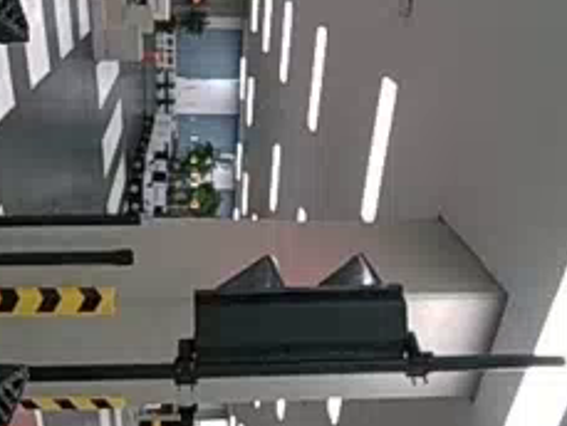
The spot at (129, 300) is at a depth of 2.47 m.
The spot at (409, 95) is at a depth of 3.88 m.
The spot at (558, 224) is at a depth of 2.39 m.
The spot at (441, 144) is at a depth of 3.41 m.
The spot at (303, 268) is at a depth of 2.82 m.
